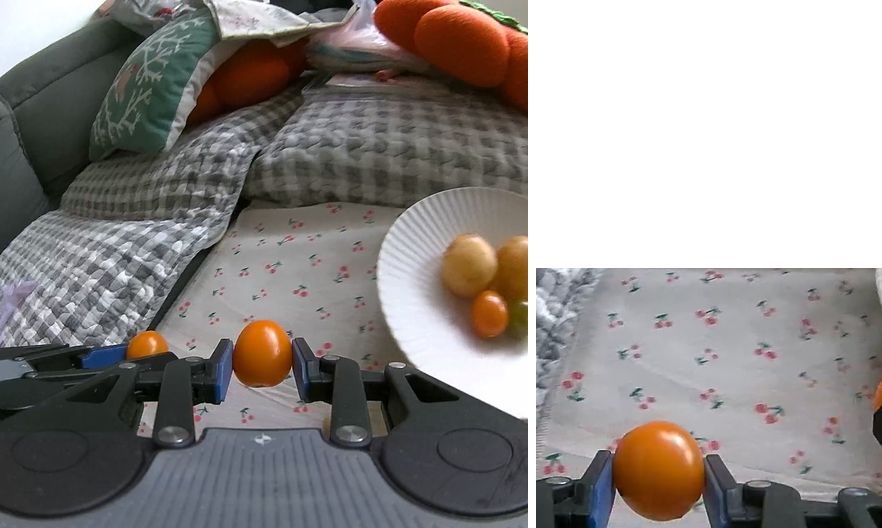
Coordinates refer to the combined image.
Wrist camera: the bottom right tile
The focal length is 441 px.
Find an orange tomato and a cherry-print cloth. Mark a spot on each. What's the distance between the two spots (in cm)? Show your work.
Orange tomato: pixel (659, 470), depth ≈ 13.7 cm
Cherry-print cloth: pixel (730, 336), depth ≈ 27.7 cm
Offset across the image ≈ 6.8 cm
Depth offset = 27.7 − 13.7 = 14.0 cm
Total distance = √(offset across the image² + depth offset²) = √(6.8² + 14.0²) = 15.6 cm
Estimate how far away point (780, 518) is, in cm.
8.7
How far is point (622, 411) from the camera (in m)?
0.234
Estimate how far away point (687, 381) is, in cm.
25.2
